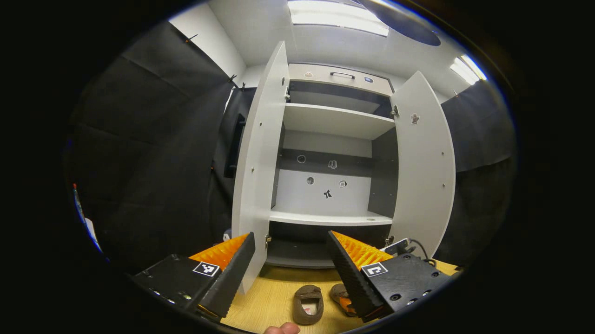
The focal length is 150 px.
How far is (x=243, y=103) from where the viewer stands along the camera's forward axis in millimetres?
1080

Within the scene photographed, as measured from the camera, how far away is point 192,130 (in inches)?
27.15

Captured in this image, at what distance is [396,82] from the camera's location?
4.715ft

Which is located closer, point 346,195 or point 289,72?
point 289,72

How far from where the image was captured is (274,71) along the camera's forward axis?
284 millimetres

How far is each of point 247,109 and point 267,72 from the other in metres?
0.949

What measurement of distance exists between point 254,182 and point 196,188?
2.368 feet

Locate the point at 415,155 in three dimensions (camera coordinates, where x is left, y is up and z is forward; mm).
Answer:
(-391, 51, 369)

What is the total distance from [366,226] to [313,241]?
0.946 feet

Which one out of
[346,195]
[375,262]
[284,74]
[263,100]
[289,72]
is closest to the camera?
[375,262]

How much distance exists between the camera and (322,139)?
0.748 m

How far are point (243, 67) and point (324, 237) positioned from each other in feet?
8.030

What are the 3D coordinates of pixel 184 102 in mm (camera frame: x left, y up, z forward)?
(637, 433, 578)

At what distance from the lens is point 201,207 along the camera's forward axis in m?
0.768

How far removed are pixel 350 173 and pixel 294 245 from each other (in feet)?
1.602

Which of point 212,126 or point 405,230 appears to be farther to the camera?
point 212,126

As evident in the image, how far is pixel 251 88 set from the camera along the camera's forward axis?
3.645 ft

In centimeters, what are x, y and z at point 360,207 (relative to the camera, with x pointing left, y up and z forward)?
(-34.4, -23.1, 72.1)

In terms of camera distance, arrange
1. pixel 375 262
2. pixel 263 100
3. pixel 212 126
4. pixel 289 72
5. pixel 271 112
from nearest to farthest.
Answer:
1. pixel 375 262
2. pixel 263 100
3. pixel 271 112
4. pixel 289 72
5. pixel 212 126

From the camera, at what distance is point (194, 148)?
0.717 meters

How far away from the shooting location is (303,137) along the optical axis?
75.0cm

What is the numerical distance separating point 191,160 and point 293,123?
0.624 metres

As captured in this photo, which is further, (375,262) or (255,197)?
(255,197)
